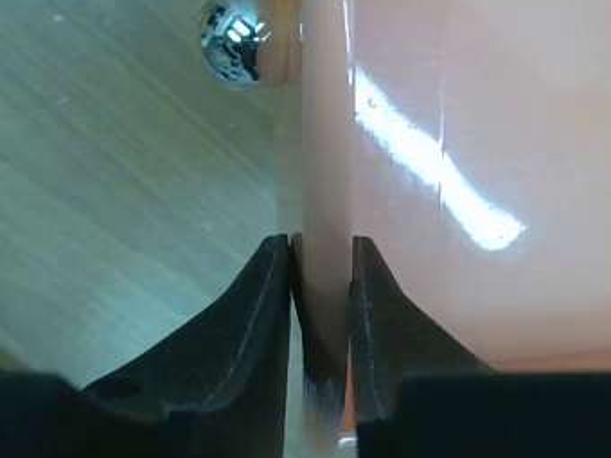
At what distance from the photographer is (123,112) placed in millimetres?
339

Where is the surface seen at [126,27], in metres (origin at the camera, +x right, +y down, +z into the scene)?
(-0.084, -0.095, 0.330)

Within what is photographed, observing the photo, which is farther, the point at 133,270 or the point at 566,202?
the point at 133,270

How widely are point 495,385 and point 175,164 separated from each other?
12.84 inches

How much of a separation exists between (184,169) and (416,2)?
0.190 meters

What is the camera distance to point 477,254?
0.685 ft

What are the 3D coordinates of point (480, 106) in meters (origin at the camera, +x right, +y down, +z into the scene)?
(0.051, -0.035, 0.199)

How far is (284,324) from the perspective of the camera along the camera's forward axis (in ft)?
0.385

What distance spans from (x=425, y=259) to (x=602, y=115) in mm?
70

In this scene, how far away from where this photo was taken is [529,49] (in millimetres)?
197

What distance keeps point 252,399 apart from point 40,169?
28.5 centimetres

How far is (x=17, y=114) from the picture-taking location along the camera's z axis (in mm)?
332

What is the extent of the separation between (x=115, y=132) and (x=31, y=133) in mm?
38

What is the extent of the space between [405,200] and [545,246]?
4.9 centimetres

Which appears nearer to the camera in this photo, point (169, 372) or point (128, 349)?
point (169, 372)

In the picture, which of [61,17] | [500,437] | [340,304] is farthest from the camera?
[61,17]

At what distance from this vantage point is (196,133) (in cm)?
34.8

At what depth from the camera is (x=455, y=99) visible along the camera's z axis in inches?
7.74

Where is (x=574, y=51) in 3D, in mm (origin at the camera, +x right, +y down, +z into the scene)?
(79, -52, 200)

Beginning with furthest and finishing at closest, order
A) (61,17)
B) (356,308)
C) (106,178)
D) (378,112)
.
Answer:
(106,178)
(61,17)
(378,112)
(356,308)

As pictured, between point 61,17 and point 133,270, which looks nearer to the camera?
point 61,17

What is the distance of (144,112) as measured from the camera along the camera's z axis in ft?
1.119

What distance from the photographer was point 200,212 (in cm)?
35.8
